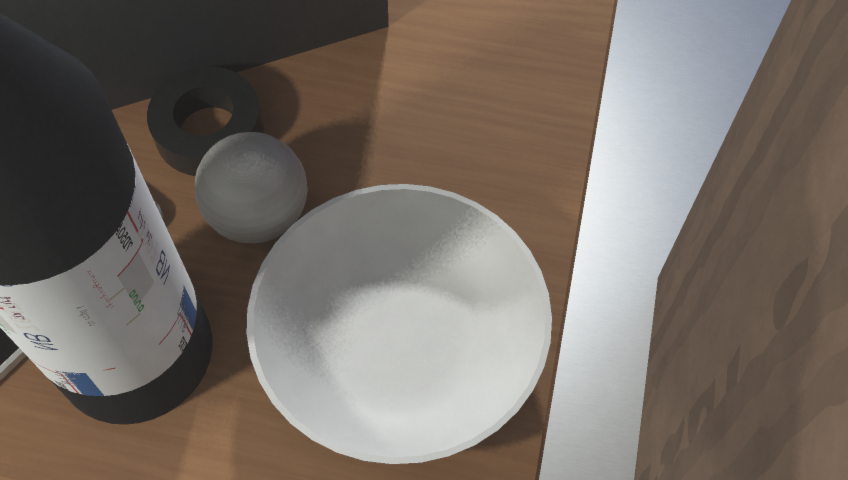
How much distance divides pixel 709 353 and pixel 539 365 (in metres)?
0.531

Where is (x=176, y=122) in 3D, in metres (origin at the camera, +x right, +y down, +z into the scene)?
(-0.134, -0.064, 0.534)

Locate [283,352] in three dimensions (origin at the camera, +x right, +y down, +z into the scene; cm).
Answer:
(-6.6, 5.3, 46.6)

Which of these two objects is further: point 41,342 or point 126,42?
point 126,42

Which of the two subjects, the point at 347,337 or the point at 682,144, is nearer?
the point at 347,337

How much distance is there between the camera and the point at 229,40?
539 mm

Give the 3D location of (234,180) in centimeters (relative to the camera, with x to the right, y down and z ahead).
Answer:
(-9.0, -2.8, 46.6)

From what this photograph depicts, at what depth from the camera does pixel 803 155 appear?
73.5 centimetres

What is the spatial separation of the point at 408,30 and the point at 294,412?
0.248 metres

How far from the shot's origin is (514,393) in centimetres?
44.8

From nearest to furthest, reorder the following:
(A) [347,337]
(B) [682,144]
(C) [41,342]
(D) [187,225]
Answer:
(C) [41,342] → (A) [347,337] → (D) [187,225] → (B) [682,144]

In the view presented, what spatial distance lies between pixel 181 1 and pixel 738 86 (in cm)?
119.5

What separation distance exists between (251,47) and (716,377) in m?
0.539

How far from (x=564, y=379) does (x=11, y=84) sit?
42.44 inches

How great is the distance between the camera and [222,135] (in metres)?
0.519

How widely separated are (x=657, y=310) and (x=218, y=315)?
3.012 feet

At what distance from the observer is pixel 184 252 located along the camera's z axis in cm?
50.7

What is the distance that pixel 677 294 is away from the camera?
1.175m

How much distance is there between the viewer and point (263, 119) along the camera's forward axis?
54.7 centimetres

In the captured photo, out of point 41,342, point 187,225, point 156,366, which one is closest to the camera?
point 41,342

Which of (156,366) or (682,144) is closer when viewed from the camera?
(156,366)

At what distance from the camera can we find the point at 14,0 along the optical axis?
0.462 metres

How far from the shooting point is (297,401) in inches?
17.73
